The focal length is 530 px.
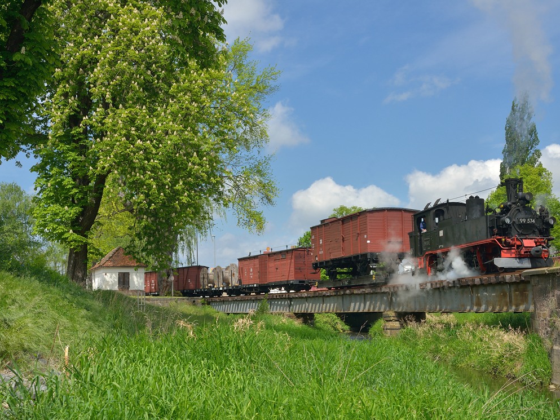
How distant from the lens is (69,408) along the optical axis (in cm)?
592

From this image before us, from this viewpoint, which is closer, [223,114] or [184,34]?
[184,34]

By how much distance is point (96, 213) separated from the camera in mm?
21332

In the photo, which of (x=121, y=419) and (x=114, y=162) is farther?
(x=114, y=162)

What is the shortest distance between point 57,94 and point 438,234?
1645cm

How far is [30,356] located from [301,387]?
454cm

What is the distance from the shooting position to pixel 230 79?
32914 mm

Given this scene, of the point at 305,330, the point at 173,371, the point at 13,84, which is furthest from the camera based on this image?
the point at 305,330

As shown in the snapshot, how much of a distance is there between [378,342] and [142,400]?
11046 mm

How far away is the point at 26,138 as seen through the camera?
2031 cm

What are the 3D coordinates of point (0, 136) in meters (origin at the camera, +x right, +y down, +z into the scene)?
(-7.01, -1.85, 13.25)

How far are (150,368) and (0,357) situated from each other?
272cm

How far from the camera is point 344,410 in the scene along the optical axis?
6061 mm

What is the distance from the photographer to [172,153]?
768 inches

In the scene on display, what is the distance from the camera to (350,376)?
8341 mm

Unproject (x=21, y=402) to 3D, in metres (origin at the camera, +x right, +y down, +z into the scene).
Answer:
(-2.92, 2.18, 5.98)

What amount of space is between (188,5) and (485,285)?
511 inches

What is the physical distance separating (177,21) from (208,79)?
8.95 meters

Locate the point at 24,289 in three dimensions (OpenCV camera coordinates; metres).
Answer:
(-5.62, 1.75, 11.64)

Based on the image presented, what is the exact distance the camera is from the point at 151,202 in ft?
66.5

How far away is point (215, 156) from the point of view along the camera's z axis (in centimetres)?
2126

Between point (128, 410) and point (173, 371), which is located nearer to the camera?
point (128, 410)

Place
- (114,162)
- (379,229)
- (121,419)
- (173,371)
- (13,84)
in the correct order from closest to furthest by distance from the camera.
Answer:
1. (121,419)
2. (173,371)
3. (13,84)
4. (114,162)
5. (379,229)
